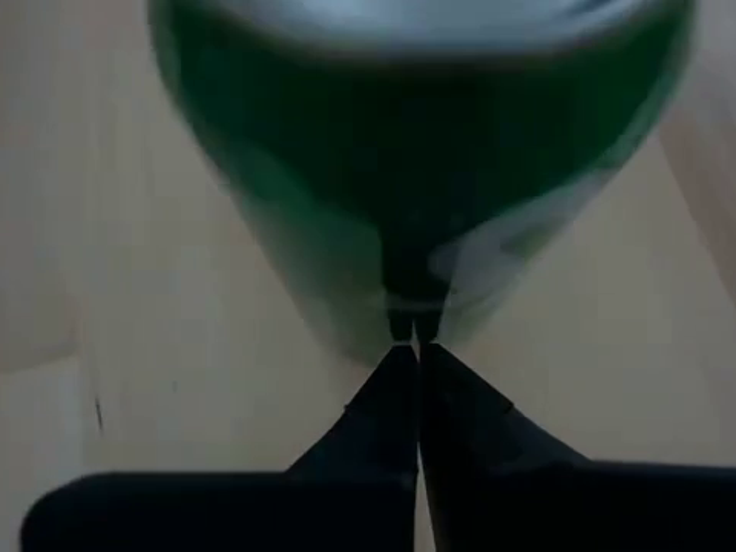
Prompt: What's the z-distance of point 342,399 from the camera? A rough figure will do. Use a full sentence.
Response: The distance between the lens and point 342,399 is 15 centimetres.

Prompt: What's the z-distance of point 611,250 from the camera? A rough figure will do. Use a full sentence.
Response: The distance between the lens and point 611,250 is 16 centimetres.

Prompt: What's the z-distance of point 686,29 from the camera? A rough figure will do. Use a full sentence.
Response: The distance between the lens and point 686,29 is 19 centimetres.

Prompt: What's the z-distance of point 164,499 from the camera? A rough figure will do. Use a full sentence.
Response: The distance between the lens and point 164,499 is 3 centimetres.

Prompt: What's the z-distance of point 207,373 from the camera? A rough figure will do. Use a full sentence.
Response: The distance between the lens and point 207,373 is 15 centimetres.

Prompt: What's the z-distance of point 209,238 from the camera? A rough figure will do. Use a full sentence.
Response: The distance between the lens and point 209,238 is 16 centimetres.

